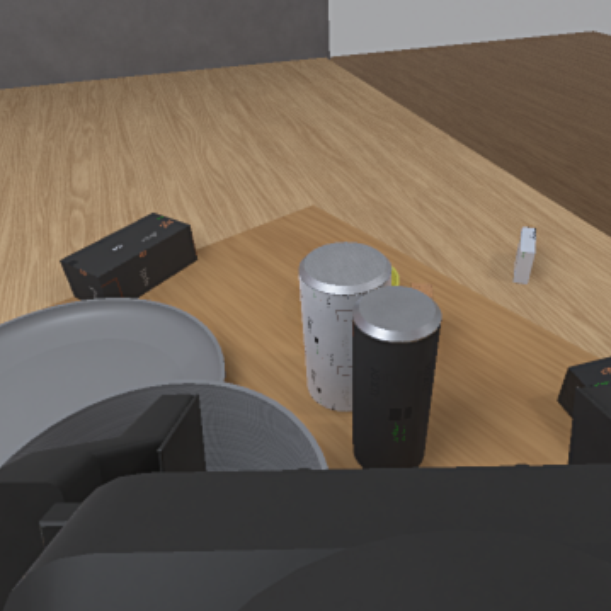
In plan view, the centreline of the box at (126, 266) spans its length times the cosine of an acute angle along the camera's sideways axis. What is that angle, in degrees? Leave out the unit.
55
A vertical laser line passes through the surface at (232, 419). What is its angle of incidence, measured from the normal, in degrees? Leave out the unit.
89
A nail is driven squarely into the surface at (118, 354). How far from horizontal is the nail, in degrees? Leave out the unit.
90
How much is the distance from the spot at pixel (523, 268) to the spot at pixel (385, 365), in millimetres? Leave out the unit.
308
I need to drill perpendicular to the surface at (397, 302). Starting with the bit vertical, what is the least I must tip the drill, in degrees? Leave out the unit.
0
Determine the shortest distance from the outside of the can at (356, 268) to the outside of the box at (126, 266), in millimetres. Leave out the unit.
218
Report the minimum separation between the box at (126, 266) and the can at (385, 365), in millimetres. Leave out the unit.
288
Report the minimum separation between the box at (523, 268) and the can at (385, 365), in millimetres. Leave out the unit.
240
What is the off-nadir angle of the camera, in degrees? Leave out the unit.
54
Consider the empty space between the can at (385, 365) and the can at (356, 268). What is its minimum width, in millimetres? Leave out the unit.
16
